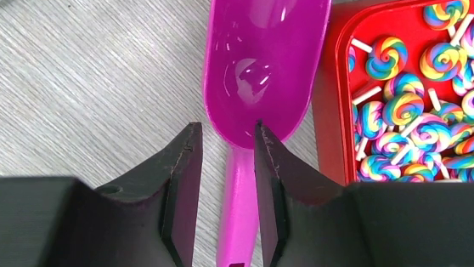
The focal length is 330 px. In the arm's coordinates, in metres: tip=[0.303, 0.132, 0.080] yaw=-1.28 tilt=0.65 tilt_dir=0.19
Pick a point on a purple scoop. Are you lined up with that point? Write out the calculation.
Purple scoop: pixel (246, 94)
Spot straight below the gripper: (223, 111)
Gap right in the picture ≈ 0.013 m
Gap up in the picture ≈ 0.008 m
Picture right, in the arm's axes = (cos(yaw), sin(yaw)) = (cos(-1.28), sin(-1.28)) = (0.287, -0.958)
Picture up, in the arm's axes = (-sin(yaw), cos(yaw)) = (0.958, 0.287)
Move = gap right × picture right + gap up × picture up = 0.013 × (0.287, -0.958) + 0.008 × (0.958, 0.287) = (0.011, -0.010) m
Goal = tip + move = (0.303, 0.132) + (0.011, -0.010) = (0.314, 0.122) m
Distance to move = √(0.011² + (-0.010)²) = 0.015 m
Lined up (within 0.02 m)? 0.015 < 0.02, so yes
